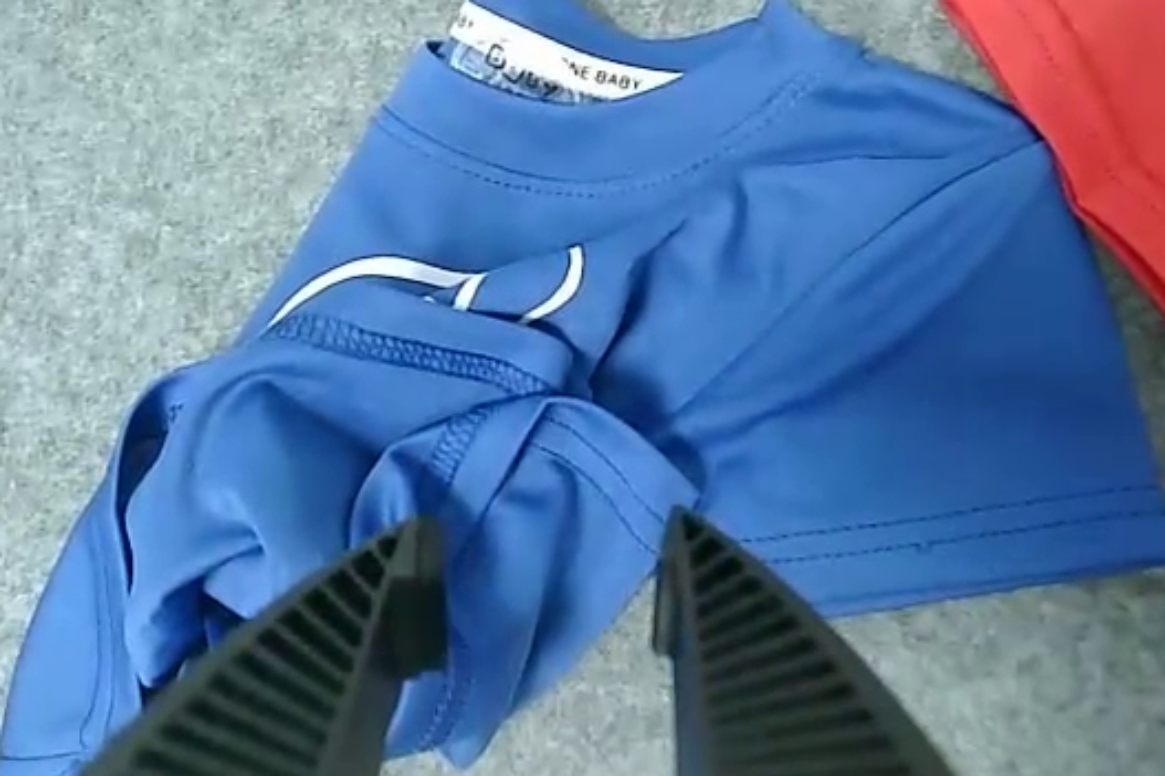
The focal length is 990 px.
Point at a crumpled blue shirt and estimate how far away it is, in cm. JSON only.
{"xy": [838, 326], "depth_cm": 23.8}
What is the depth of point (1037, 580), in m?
0.226
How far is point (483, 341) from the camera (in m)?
0.226
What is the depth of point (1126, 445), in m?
0.225
